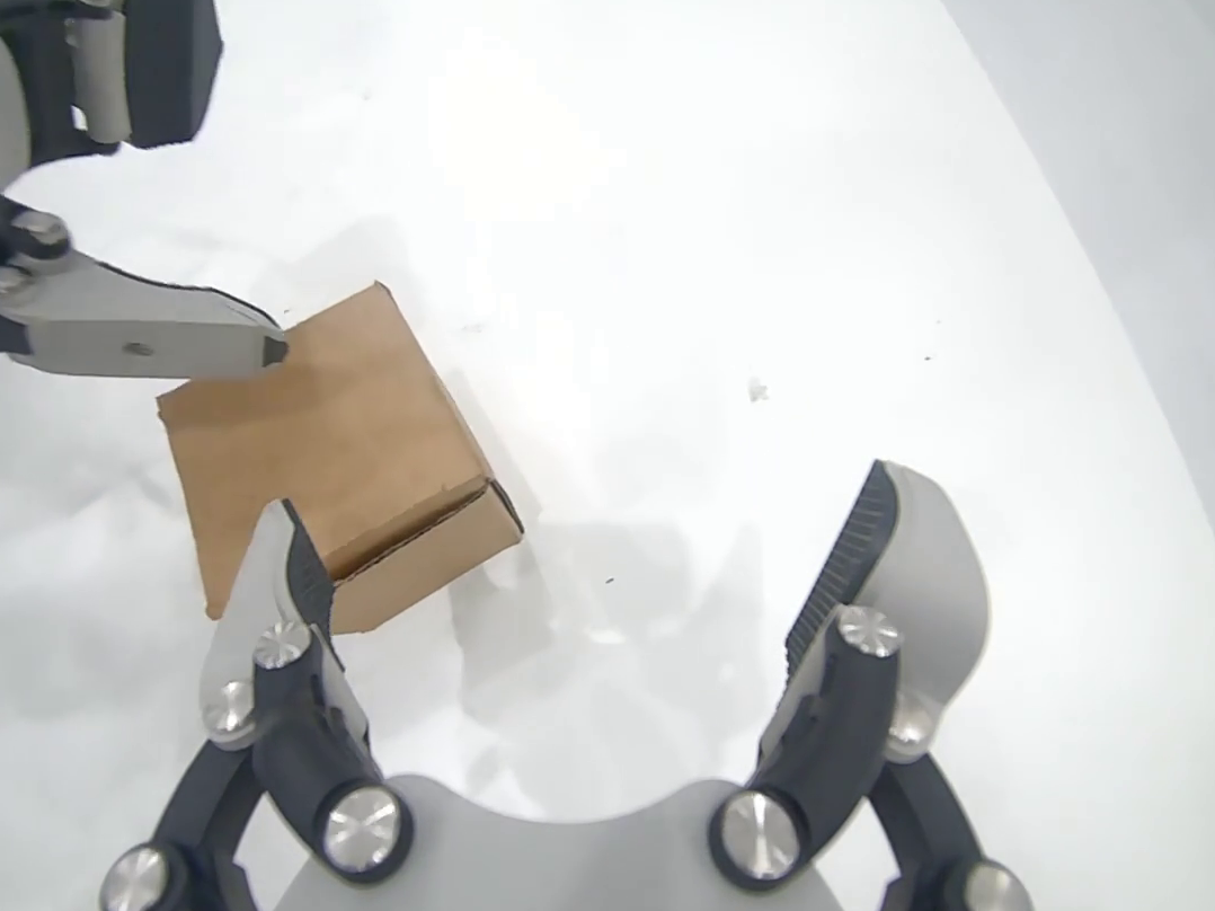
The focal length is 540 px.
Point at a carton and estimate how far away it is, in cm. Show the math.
Pixel: (333, 436)
Endpoints: (196, 550), (458, 411)
Size in the image = √((458 - 196)² + (550 - 411)²) = 297 px
Actual size ≈ 8.3 cm
Depth = focal length · actual size / size in the image = 540 · 8.3 / 297 = 15.1 cm
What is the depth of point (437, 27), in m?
0.32
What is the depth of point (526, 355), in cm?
25.1
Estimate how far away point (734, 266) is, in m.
0.26
